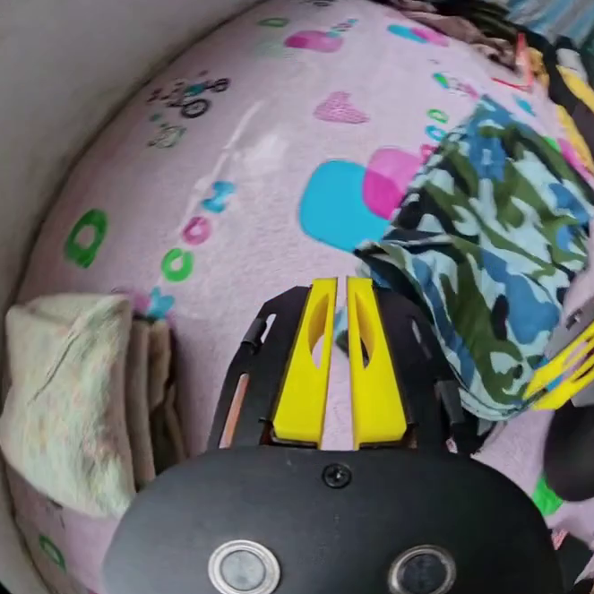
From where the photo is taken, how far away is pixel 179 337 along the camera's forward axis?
0.292 meters

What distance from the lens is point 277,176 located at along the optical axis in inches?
13.15

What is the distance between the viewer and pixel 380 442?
0.060 m

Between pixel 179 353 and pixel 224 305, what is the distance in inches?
3.21

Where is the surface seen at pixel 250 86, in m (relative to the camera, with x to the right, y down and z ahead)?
(-0.104, -0.402, 0.381)

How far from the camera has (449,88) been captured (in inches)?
15.30

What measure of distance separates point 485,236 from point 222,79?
1.866ft

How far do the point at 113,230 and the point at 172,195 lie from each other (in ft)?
0.359

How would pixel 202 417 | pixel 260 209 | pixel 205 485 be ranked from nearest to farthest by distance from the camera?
pixel 205 485, pixel 202 417, pixel 260 209

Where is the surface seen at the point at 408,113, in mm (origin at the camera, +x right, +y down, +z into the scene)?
(200, -346, 364)

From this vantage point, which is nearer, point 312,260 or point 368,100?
point 312,260

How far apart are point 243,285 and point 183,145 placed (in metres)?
0.270

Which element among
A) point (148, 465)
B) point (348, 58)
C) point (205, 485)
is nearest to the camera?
point (205, 485)

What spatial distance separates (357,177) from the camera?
1.088ft

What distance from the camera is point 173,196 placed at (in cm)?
33.2

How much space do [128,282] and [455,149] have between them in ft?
1.601

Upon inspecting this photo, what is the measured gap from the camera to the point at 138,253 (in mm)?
315

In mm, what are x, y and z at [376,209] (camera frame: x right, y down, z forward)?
(108, -121, 321)

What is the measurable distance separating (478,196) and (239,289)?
351 millimetres

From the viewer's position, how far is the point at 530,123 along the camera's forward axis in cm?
37.0

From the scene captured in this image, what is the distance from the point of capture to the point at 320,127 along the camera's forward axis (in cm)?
35.3

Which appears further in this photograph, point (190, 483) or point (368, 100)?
point (368, 100)

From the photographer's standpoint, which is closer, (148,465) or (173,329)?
(148,465)
